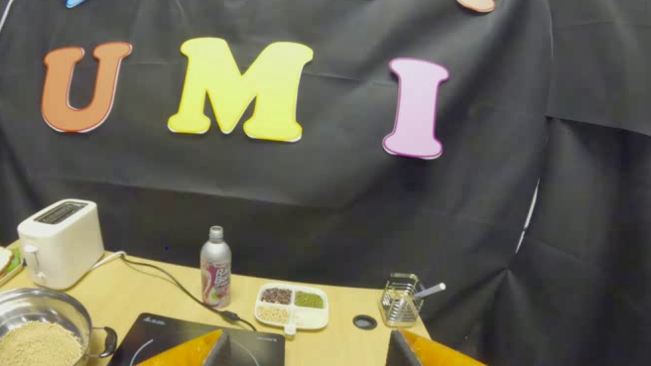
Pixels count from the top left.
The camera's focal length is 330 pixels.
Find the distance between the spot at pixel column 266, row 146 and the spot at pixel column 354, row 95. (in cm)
27.8cm
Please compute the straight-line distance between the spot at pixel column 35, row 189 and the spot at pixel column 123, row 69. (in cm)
56.5cm
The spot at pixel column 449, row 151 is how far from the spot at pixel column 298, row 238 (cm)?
50.3cm
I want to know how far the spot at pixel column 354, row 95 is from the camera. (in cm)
82.8cm
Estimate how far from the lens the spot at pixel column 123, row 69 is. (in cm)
76.1cm
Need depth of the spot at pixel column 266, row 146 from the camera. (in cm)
83.3cm
